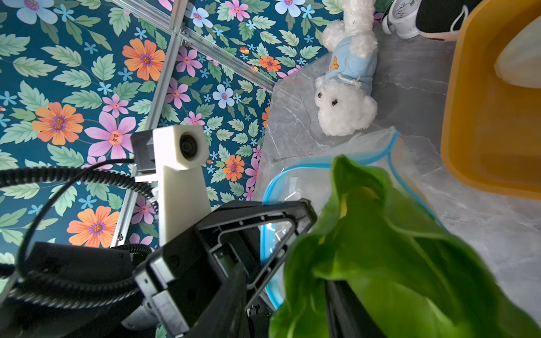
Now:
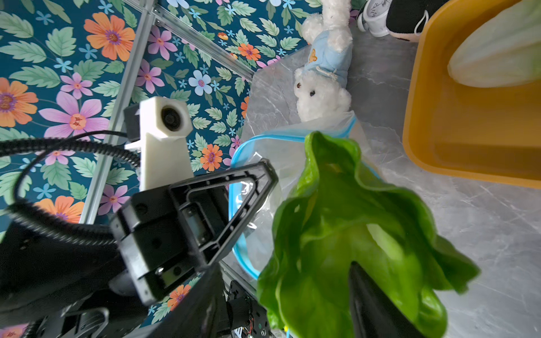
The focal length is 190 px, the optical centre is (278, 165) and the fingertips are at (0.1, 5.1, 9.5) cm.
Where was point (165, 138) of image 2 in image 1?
[183, 169]
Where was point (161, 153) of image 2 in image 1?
[180, 187]
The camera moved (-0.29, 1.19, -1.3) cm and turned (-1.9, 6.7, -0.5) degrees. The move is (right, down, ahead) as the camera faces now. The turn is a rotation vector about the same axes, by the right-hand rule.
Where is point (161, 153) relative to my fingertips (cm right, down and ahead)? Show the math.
In image 1: (180, 187)
Lens distortion: small, but non-square pixels can throw off triangulation
Depth ≈ 16.0 cm
Right of the camera ≈ -10.0 cm
Down from the camera ≈ -0.9 cm
From the fingertips = (right, down, depth) - fingertips = (-10.0, -0.9, 16.0) - (0.1, 5.1, 9.5) = (-10.1, -6.0, 6.5) cm
If I closed now, would that point be between the fingertips? no
